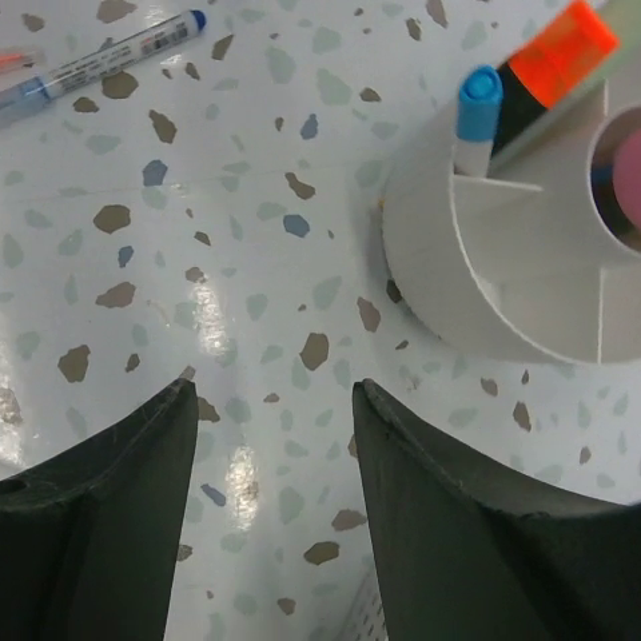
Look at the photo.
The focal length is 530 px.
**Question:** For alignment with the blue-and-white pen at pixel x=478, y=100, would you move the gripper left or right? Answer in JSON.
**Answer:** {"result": "right"}

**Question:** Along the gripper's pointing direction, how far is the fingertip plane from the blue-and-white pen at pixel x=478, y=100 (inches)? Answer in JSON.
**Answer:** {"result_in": 2.7}

